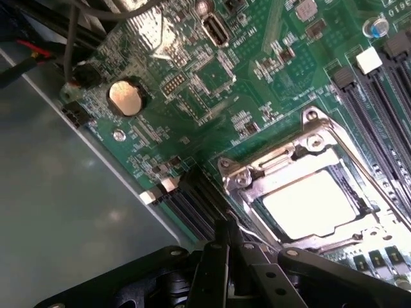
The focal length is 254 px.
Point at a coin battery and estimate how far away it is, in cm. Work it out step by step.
Location: (125, 96)
Edges: (112, 84), (140, 111)
Size in the image = sqrt((140 - 112)**2 + (111 - 84)**2) = 39 px
Real size ~ 2.1 cm
Depth = focal length * real size / size in the image = 254 * 2.1 / 39 = 13.7 cm
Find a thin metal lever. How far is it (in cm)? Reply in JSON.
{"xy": [362, 169], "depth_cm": 13.4}
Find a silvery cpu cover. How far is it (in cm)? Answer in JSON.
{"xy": [275, 161], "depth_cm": 13.9}
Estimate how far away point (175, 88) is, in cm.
13.9
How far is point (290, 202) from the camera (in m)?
0.148
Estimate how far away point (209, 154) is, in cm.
15.4
